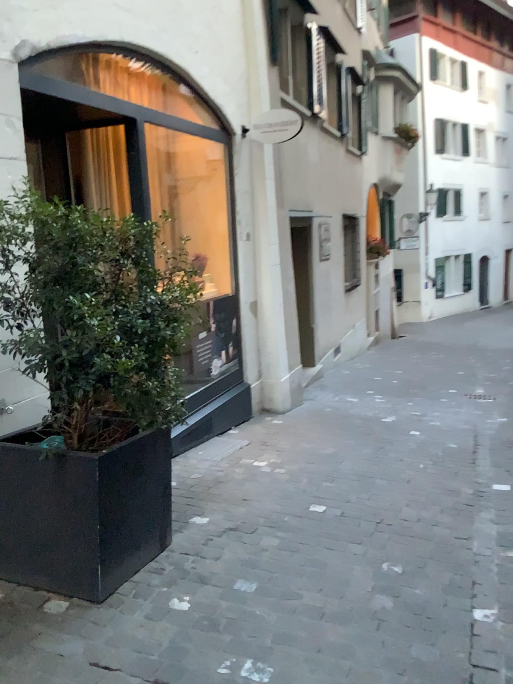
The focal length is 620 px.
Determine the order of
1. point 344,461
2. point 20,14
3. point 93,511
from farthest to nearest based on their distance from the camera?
1. point 344,461
2. point 20,14
3. point 93,511

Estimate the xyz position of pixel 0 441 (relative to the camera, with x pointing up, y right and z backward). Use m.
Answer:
(-0.46, -1.20, -2.91)

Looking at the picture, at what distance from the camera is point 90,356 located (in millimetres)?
2405

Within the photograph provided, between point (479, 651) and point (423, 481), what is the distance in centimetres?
186

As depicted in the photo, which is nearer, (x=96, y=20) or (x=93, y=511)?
(x=93, y=511)

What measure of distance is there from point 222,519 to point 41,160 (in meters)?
2.57

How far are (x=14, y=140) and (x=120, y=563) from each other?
2002 millimetres

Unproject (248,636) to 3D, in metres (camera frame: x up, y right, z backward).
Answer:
(-1.08, -0.03, -2.31)

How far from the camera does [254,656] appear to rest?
86.4 inches

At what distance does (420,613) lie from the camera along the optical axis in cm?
249

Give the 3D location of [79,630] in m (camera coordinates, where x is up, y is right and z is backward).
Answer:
(-1.08, -0.66, -2.33)

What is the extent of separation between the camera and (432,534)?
3.26 meters

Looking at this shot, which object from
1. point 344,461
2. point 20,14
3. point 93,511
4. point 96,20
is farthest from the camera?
point 344,461

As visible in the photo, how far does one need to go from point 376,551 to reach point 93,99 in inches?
113

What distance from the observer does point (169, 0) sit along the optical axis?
14.1ft

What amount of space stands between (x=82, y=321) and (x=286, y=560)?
1481 mm

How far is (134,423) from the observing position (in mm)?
2654

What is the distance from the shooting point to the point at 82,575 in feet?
8.41

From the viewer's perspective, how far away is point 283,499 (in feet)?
12.1

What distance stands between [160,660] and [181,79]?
3.83 m

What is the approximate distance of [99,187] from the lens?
462 centimetres

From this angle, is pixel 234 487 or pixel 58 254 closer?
pixel 58 254
